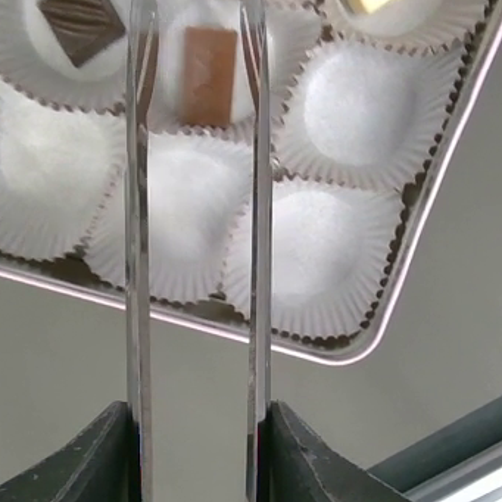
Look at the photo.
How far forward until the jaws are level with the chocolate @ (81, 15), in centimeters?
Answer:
around 15.9 cm
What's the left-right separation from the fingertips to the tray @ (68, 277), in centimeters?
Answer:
left 5.5 cm
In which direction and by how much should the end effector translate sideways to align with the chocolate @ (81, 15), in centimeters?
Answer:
left 4.7 cm
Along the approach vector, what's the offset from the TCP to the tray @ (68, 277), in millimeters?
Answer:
around 89 mm
